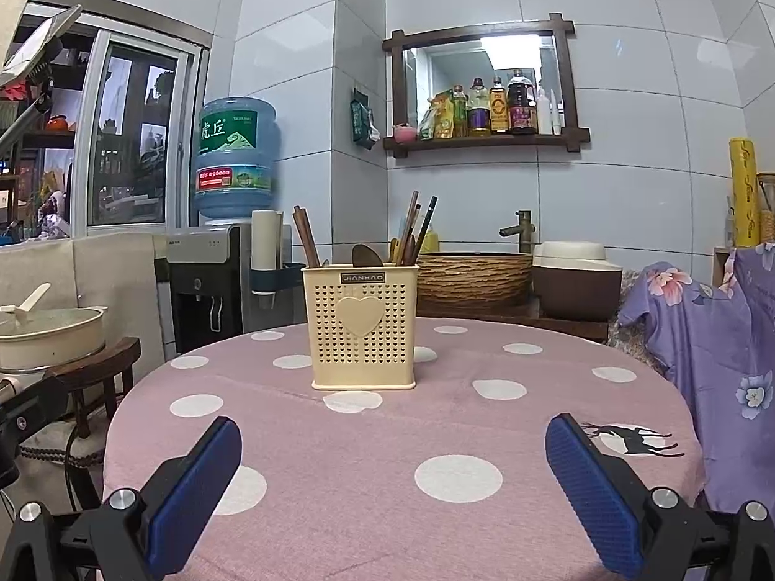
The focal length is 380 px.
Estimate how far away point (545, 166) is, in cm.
121.2
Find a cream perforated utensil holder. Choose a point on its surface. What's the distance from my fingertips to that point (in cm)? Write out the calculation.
Where the fingertips would meet: at (396, 415), depth ≈ 12.9 cm
Cream perforated utensil holder: at (359, 310), depth ≈ 45.5 cm
Ahead = object depth - fingertip depth = 45.5 - 12.9 = 32.6 cm
Right of the fingertips ≈ -4.1 cm
Down from the fingertips ≈ -3.5 cm
Straight-line distance = √(ahead² + right² + down²) = √(32.6² + (-4.1)² + (-3.5)²) = 33.0 cm
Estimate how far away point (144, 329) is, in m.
1.030
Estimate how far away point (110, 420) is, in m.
0.542
